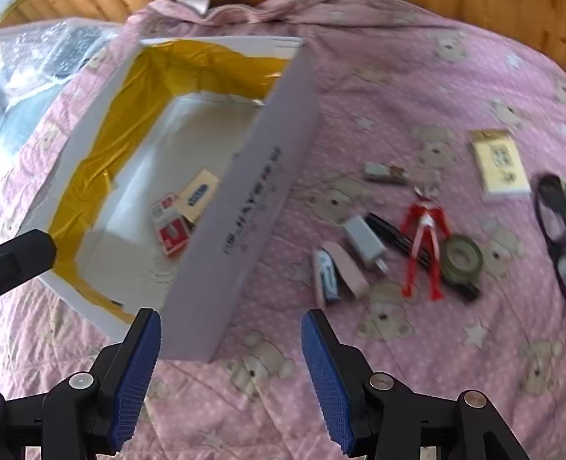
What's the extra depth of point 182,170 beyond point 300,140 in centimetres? Approximately 5.8 centimeters
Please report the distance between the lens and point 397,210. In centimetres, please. Approximately 32.1 centimeters
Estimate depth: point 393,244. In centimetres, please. Approximately 30.9 centimeters
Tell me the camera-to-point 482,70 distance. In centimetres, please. Approximately 33.3 centimeters
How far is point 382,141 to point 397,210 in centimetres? Approximately 8.7 centimeters
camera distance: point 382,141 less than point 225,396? No
